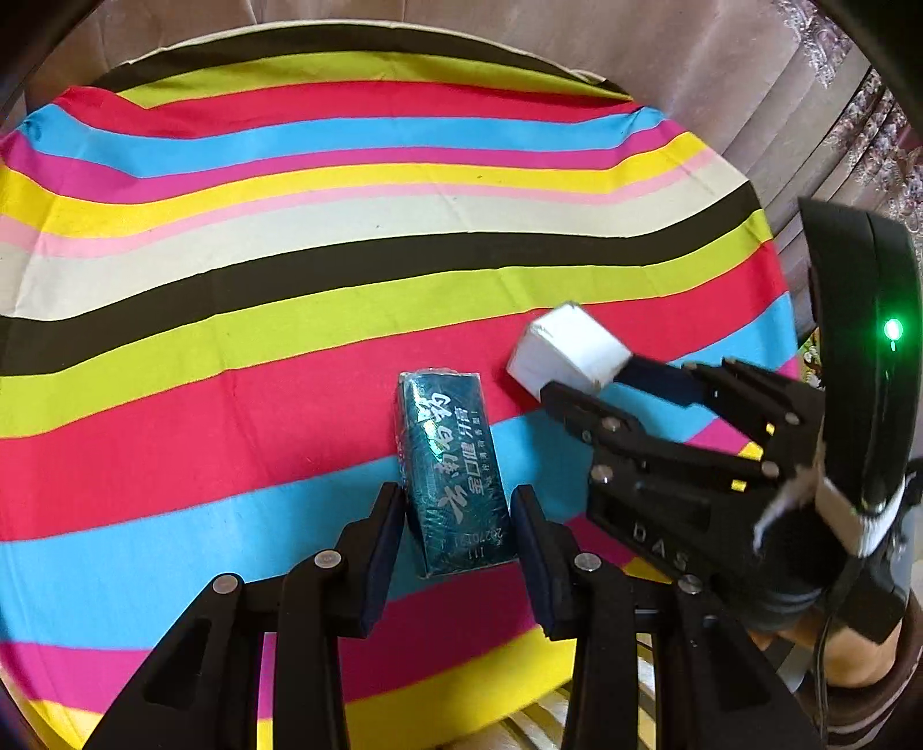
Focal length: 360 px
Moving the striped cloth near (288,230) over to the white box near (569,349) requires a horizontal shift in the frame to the right.
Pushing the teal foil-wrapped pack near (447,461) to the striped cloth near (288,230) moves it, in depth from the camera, farther
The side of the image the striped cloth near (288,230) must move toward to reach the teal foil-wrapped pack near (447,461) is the right.
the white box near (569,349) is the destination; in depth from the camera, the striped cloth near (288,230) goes closer
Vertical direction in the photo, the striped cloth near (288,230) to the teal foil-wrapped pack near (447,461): down.
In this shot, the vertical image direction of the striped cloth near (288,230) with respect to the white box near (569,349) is up.
